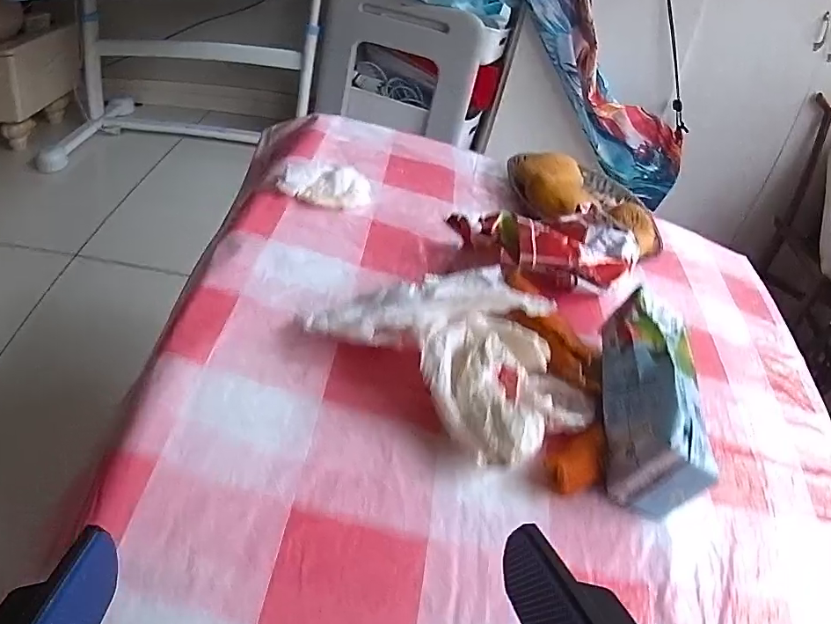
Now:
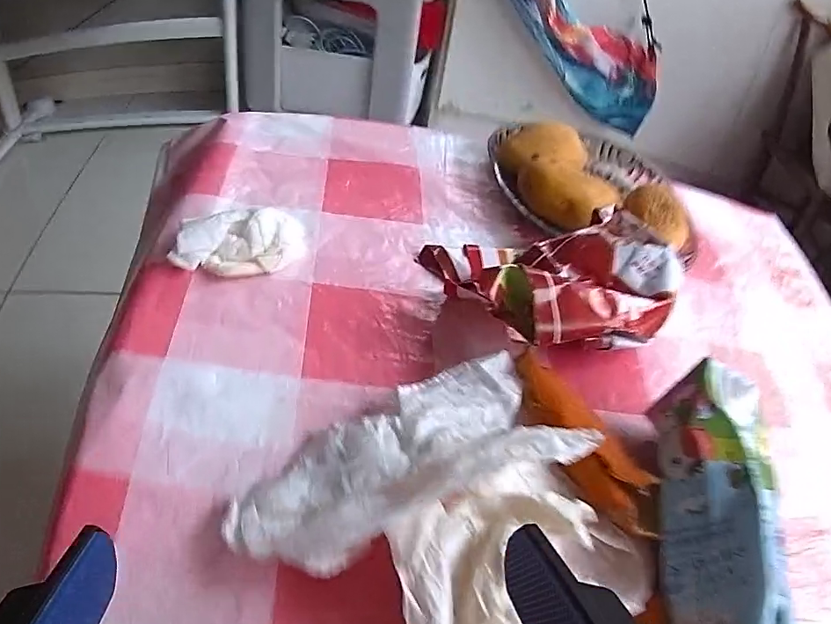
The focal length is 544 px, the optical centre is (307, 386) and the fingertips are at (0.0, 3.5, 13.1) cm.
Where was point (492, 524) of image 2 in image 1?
[479, 333]
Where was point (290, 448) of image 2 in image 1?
[349, 298]
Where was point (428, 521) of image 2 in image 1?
[439, 321]
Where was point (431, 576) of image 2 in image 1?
[439, 346]
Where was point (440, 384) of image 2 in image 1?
[452, 277]
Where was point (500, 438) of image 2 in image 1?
[489, 298]
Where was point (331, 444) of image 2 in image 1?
[378, 296]
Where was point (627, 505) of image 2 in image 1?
[578, 367]
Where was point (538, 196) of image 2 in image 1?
[538, 195]
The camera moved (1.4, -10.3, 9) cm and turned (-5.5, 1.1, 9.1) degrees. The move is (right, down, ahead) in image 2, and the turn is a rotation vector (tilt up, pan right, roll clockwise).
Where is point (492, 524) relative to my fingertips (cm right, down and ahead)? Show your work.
Match in image 1: (479, 333)
Lens distortion: small
With the camera's turn undone = (479, 333) rotated by (5.5, -1.1, -9.1) degrees = (456, 254)
Shift in y = 254 - 524 = -270 px
Pixels from centre = 254 - 386 = -132 px
Depth = (focal length × move down - pixels from centre × move ahead) / shift = (544 × (-10.3) - (-132) × 9) / (-270) = (-5603.2 - (-1188)) / (-270) = -4415.2 / (-270) = 16.4 cm
Right of the camera ≈ 5.9 cm
Down from the camera ≈ 4.4 cm
From the fingertips = (right, down, depth) - fingertips = (5.9, 4.4, 16.4) - (0.0, 3.5, 13.1) = (5.9, 0.9, 3.3) cm
Would closing now pinch that exact spot? no
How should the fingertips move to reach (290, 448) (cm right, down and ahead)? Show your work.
Match in image 1: (349, 298)
Lens distortion: small
With the camera's turn undone = (349, 298) rotated by (5.5, -1.1, -9.1) degrees = (320, 239)
Shift in y = 239 - 448 = -209 px
Pixels from centre = 239 - 386 = -147 px
Depth = (focal length × move down - pixels from centre × move ahead) / shift = (544 × (-10.3) - (-147) × 9) / (-209) = (-5603.2 - (-1323)) / (-209) = -4280.2 / (-209) = 20.5 cm
Right of the camera = (x - centre x) × depth / focal length = (290 - 307) × 20.5 / 544 = -0.6 cm
Down from the camera = (y - centre y) × depth / focal length = (448 - 386) × 20.5 / 544 = 2.3 cm
From the fingertips = (right, down, depth) - fingertips = (-0.6, 2.3, 20.5) - (0.0, 3.5, 13.1) = (-0.6, -1.2, 7.4) cm
Would closing now pinch that exact spot? no
